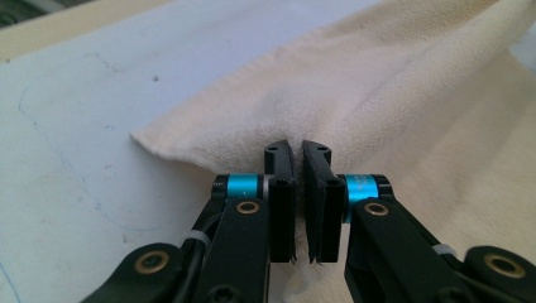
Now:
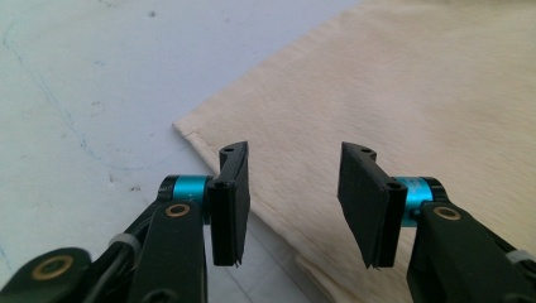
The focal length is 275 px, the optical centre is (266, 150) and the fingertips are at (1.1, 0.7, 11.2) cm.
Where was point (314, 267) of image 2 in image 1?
out of view
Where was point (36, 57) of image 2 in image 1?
[50, 122]
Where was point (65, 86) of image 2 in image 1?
[78, 150]
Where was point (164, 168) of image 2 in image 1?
[173, 228]
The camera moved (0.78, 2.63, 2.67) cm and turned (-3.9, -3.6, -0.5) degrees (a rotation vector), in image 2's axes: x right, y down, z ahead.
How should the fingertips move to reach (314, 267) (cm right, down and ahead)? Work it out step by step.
In image 1: out of view, so can't triangulate
Estimated depth ≈ 12.7 cm
Right of the camera = (x - centre x) · depth / focal length = (314 - 266) · 12.7 / 275 = 2.2 cm
Down from the camera = (y - centre y) · depth / focal length = (267 - 150) · 12.7 / 275 = 5.4 cm
Offset = (right, down, depth) - fingertips = (2.2, 5.4, 12.7) - (1.1, 0.7, 11.2) = (1.1, 4.7, 1.5) cm
Between the fingers? no
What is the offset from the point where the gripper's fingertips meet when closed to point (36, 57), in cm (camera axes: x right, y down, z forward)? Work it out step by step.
In image 1: (50, 122)
Lens distortion: small
Corrected for the turn = (50, 122) rotated by (3.9, 3.6, 0.5) degrees = (75, 103)
Shift in y = 103 - 57 = 46 px
Pixels from centre = 103 - 150 = -47 px
Depth = (focal length · move down - pixels from centre · move ahead) / shift = (275 · 2.63 - (-47) · 2.67) / 46 = (723.25 - (-125.49)) / 46 = 848.74 / 46 = 18.5 cm
Right of the camera ≈ -15.7 cm
Down from the camera ≈ -6.3 cm
Offset = (right, down, depth) - fingertips = (-15.7, -6.3, 18.5) - (1.1, 0.7, 11.2) = (-16.8, -7.0, 7.3) cm
Between the fingers? no
